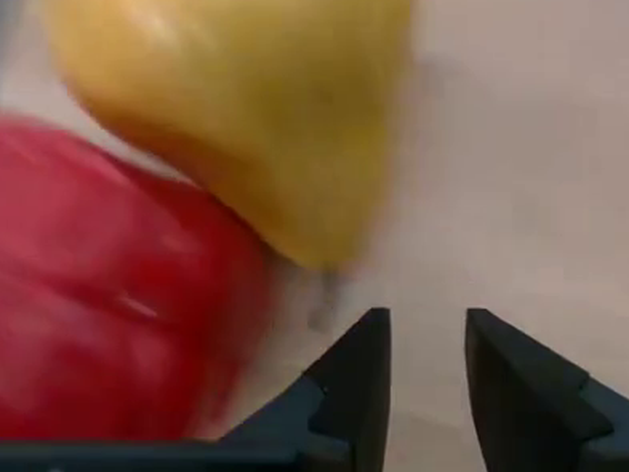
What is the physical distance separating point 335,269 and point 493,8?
8.4 cm

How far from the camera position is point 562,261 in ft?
0.417

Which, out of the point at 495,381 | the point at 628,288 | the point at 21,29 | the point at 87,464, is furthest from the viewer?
the point at 21,29

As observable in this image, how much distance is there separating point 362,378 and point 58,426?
0.058m

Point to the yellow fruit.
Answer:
(240, 95)

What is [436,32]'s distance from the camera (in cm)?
14.1

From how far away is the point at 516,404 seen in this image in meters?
0.072

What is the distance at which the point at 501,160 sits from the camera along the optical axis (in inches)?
5.26

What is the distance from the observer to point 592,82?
13.1 cm

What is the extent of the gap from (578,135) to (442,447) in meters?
0.089

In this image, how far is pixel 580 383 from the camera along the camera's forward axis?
0.066 m

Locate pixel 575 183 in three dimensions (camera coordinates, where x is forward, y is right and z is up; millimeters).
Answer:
(129, 69, 14)

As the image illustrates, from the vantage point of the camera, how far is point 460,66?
0.455ft

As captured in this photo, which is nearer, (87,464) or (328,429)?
(87,464)

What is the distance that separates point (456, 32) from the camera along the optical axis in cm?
14.0

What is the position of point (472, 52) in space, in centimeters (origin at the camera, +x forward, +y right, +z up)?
(13.8, 4.4, 5.1)

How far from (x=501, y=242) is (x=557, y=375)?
0.216ft

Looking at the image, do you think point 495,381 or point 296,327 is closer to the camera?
point 495,381
